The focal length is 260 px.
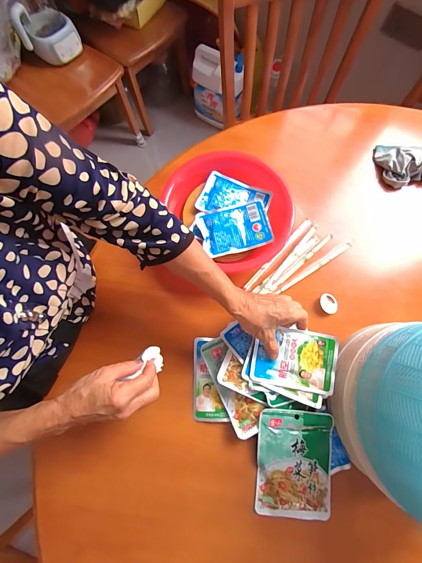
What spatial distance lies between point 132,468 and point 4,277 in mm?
350

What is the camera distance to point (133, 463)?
43.7 centimetres

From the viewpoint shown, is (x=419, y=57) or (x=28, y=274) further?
(x=419, y=57)

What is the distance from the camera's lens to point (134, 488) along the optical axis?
428 mm

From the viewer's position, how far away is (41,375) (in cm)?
39.5

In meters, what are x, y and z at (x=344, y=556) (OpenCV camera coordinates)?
(0.192, 0.391, 0.400)

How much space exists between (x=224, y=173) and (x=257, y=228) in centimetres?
13.2

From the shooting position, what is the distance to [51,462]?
430 millimetres

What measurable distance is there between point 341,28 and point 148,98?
1.048 m

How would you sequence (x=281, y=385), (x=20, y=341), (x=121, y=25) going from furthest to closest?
(x=121, y=25), (x=281, y=385), (x=20, y=341)

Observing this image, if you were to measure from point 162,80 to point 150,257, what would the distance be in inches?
55.81

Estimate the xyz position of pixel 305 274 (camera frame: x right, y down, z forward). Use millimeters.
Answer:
(179, -17, 487)

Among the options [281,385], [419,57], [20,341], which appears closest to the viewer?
[20,341]

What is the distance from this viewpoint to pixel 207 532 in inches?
16.31

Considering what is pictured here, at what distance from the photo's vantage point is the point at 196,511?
0.421 metres

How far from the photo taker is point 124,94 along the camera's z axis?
1.181 m

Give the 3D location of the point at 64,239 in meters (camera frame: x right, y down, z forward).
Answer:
(-0.191, -0.058, 0.350)

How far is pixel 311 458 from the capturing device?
0.413 m

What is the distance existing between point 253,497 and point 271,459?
0.065m

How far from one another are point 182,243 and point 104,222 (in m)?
0.094

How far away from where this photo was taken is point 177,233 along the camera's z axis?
13.13 inches

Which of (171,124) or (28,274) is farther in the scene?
(171,124)

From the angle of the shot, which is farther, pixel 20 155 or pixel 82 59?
pixel 82 59
